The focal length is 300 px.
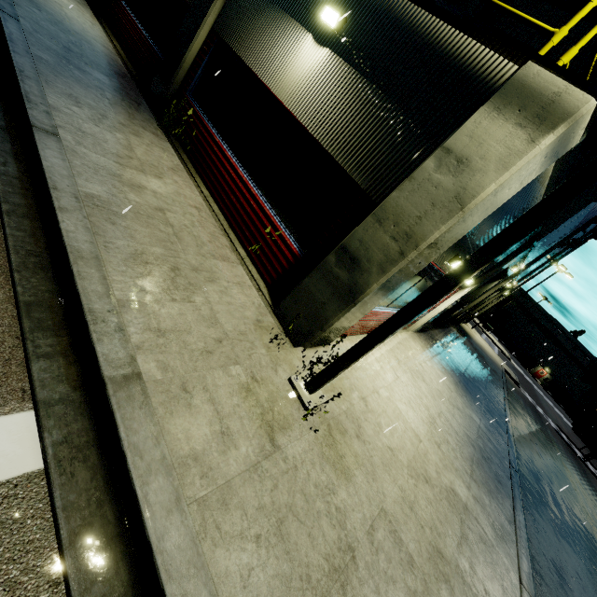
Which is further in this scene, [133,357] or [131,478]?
[133,357]

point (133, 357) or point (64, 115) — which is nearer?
point (133, 357)

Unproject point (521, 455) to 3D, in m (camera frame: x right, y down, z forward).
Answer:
(9.11, 6.41, 12.17)

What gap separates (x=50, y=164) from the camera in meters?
3.86

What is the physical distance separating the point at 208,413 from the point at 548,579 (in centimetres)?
882

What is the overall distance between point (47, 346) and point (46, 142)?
320 cm

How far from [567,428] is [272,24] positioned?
51616 millimetres

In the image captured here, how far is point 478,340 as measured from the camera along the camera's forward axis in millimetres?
29734

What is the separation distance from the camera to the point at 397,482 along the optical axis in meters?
4.56

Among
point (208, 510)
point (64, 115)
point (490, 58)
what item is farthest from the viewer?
point (64, 115)

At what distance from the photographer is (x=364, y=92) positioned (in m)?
5.11

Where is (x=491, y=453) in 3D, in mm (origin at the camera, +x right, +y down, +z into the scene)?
(5591, 4508, 8664)

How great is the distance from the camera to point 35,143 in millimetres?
3959

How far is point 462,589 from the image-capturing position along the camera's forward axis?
399 cm

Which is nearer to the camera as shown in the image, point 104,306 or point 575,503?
point 104,306

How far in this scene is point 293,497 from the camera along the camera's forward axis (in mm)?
3117

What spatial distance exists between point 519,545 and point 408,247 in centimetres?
653

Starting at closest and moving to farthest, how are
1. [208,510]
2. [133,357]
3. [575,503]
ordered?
[208,510] < [133,357] < [575,503]

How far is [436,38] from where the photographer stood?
14.8 feet

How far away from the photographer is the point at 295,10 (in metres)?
6.05

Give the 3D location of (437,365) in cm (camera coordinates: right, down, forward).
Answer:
(519, 250, 1118)

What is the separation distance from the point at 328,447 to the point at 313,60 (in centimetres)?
679

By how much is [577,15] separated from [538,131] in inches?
63.1
